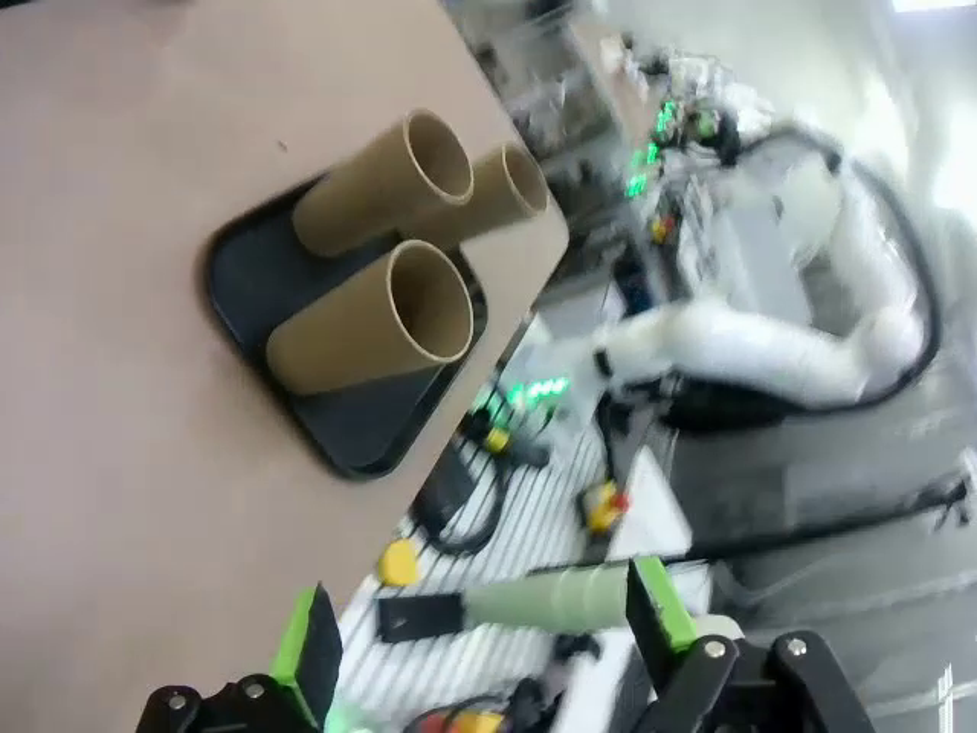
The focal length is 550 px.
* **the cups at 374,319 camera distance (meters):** 0.345
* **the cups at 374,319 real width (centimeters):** 7.5
